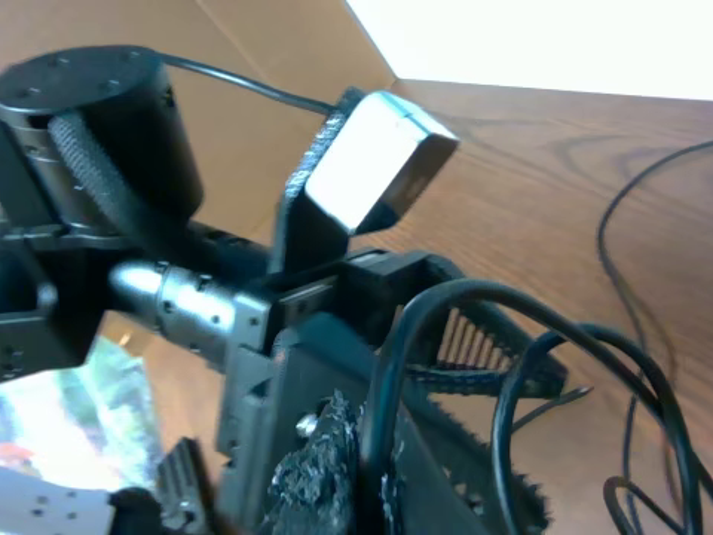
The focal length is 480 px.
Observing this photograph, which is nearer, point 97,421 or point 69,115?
point 69,115

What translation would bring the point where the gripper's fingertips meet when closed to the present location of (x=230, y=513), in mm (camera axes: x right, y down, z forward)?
(-35, 36, 42)

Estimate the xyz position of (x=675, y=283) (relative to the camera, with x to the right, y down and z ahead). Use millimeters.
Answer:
(285, 14, 430)

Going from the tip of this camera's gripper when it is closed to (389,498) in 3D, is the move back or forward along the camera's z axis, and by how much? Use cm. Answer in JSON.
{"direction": "back", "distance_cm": 3.2}

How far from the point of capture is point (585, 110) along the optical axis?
630 mm

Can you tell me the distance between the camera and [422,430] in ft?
0.407

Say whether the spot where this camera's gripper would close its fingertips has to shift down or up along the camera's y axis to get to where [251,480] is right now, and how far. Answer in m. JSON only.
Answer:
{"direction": "down", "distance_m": 0.024}

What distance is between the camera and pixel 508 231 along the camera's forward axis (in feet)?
1.918

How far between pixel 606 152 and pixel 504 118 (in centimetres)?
19.7

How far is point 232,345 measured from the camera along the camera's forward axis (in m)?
0.153

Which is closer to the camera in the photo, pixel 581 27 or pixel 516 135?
pixel 581 27

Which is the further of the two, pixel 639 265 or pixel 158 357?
pixel 158 357

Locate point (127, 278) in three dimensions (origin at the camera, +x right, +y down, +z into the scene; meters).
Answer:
(-0.098, 0.005, 0.204)

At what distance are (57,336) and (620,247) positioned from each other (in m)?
0.485

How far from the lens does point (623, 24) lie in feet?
1.765

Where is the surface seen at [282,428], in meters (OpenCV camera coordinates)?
(-0.019, 0.042, 0.126)

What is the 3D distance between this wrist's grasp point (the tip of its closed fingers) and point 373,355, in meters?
0.040

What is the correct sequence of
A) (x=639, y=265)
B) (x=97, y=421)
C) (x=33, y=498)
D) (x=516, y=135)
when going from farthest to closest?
1. (x=97, y=421)
2. (x=516, y=135)
3. (x=639, y=265)
4. (x=33, y=498)

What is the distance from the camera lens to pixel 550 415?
1.403ft

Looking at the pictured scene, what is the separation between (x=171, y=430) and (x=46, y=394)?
1.206ft

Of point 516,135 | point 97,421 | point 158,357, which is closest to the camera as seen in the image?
point 516,135

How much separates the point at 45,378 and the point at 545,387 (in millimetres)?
1014

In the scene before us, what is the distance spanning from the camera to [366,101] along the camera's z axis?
0.152m

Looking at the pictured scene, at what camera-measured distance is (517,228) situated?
58.0cm

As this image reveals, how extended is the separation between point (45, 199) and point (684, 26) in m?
0.589

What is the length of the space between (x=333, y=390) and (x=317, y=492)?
0.196 feet

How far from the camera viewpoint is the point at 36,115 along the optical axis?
6.00 inches
